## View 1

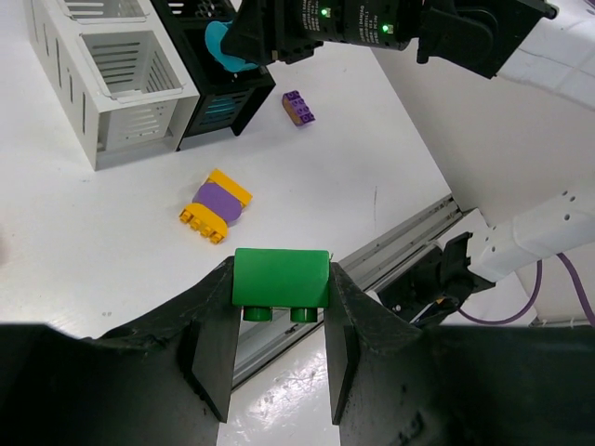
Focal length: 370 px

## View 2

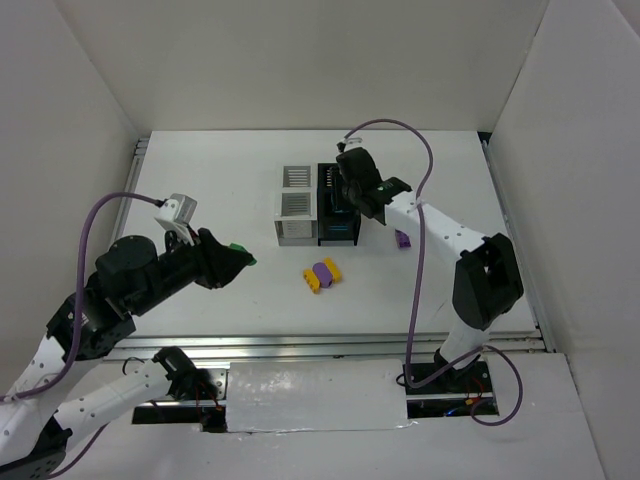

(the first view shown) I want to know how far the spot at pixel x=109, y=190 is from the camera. 17.5 inches
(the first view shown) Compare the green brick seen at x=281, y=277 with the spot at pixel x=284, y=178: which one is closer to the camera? the green brick seen at x=281, y=277
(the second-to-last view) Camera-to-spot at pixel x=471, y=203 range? 33.2 inches
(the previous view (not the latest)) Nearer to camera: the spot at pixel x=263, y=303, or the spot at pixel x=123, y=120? the spot at pixel x=263, y=303
